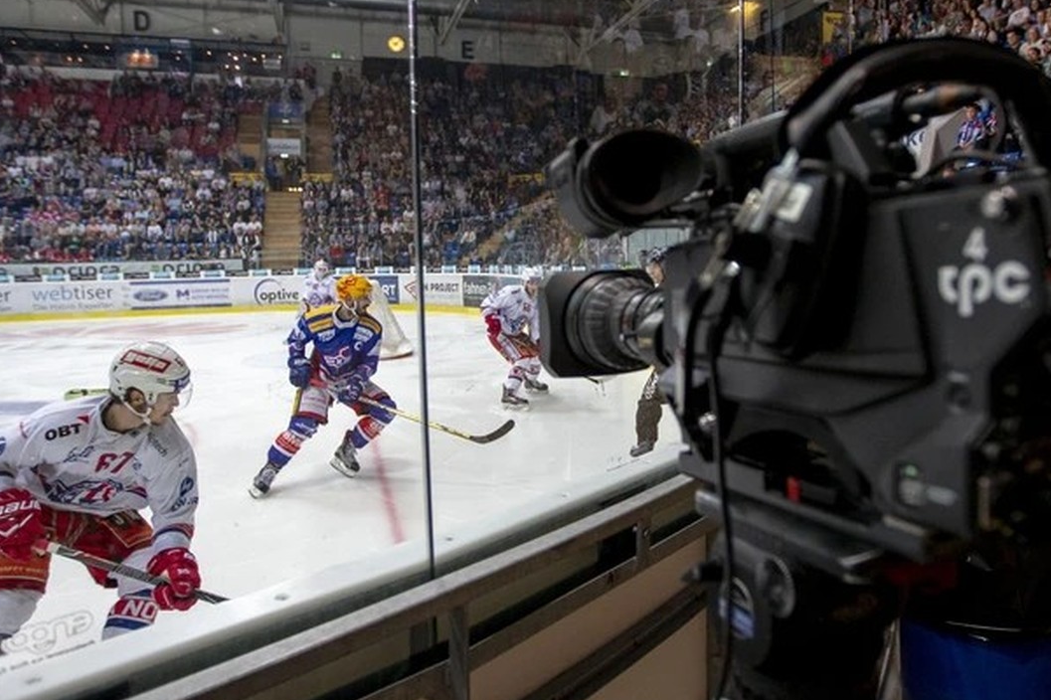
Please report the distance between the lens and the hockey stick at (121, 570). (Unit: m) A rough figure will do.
Seen from the camera, the hockey stick at (121, 570) lies at a depth of 3.4 m.
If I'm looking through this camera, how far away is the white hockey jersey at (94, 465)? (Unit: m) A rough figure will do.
From the lens, the white hockey jersey at (94, 465) is about 3.4 m away.
